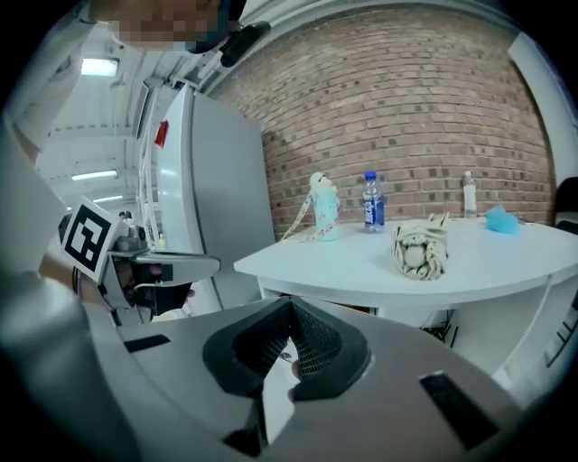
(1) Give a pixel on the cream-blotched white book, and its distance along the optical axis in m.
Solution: There isn't a cream-blotched white book in this view.
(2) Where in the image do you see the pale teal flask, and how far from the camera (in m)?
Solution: column 323, row 217, 0.412 m
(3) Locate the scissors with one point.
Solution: I don't see the scissors anywhere in the frame.
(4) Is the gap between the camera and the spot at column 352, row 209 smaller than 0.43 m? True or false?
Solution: False
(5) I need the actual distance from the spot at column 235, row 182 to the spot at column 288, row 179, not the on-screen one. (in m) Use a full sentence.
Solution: From the spot at column 235, row 182 to the spot at column 288, row 179 it is 0.353 m.
